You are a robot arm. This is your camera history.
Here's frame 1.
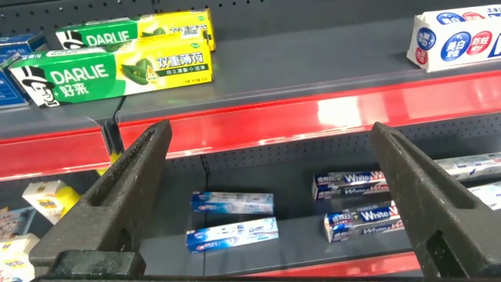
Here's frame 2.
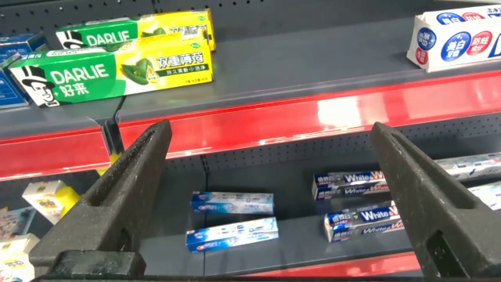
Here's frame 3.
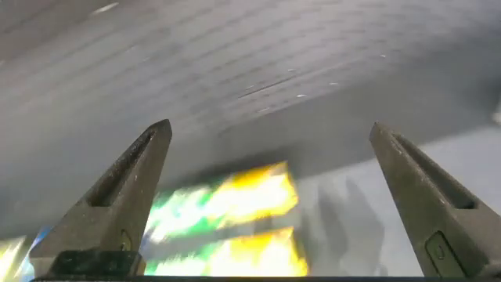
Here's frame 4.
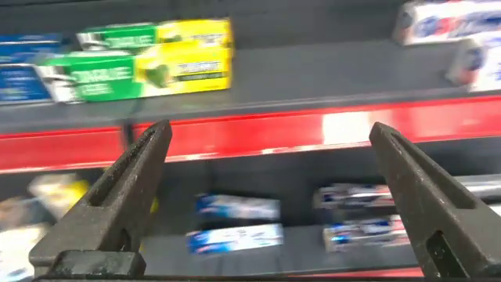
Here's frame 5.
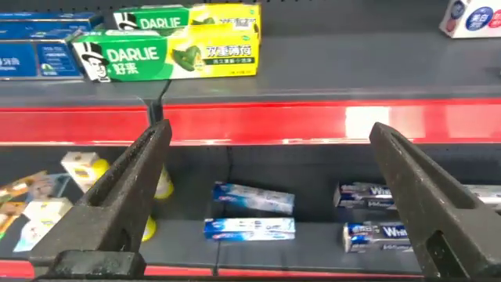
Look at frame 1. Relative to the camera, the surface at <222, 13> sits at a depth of 40cm.
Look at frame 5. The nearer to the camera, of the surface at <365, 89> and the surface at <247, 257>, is the surface at <365, 89>.
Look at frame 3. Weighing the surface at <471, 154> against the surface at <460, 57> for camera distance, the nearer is the surface at <471, 154>.
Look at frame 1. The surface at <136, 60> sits 25cm from the camera.
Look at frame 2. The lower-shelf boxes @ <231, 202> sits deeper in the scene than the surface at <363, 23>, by 24cm.
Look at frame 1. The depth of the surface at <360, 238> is 54cm.
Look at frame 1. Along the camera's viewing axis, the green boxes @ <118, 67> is 25cm out.
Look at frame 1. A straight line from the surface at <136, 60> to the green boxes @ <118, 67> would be 2cm long.
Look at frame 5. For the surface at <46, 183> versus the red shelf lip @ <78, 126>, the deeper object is the surface at <46, 183>.
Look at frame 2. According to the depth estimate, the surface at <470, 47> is 24cm from the camera.
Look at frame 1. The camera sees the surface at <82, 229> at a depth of 7cm.
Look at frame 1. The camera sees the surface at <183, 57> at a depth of 26cm.
